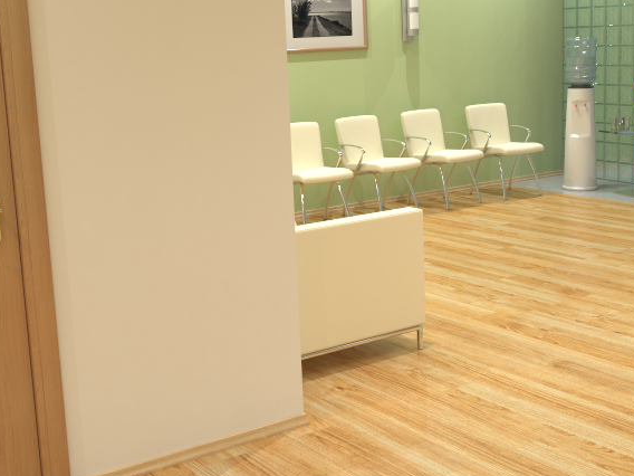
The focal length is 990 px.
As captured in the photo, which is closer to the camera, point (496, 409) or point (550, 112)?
point (496, 409)

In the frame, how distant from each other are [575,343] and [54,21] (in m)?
3.14

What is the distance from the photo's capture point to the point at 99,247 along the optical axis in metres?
3.61

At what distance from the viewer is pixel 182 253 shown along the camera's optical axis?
3.80 meters

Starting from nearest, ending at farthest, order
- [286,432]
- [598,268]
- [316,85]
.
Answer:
[286,432], [598,268], [316,85]

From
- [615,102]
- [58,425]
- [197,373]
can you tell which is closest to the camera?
[58,425]

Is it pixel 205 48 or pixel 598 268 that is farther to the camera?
pixel 598 268

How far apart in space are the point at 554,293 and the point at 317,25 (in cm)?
383

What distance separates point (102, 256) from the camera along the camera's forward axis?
3623 mm

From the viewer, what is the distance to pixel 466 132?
10056 millimetres

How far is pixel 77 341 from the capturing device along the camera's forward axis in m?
3.62

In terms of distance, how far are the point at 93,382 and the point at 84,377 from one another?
0.04m

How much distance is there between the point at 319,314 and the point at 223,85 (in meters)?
1.39

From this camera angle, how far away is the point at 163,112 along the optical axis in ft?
12.1

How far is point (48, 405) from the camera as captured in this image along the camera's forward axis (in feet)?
11.7

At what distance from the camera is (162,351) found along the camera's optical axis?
12.5 ft

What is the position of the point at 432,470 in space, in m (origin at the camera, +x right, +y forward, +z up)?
(0.44, 3.76, -0.88)

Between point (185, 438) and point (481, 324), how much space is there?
2189 millimetres

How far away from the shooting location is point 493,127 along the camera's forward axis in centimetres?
991

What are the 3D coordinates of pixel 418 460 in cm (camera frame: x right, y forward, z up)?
(39, 385, -86)

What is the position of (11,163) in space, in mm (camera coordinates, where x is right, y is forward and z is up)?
(-1045, 3396, 255)

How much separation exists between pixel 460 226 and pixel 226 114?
4.78m

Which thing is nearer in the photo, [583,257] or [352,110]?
[583,257]
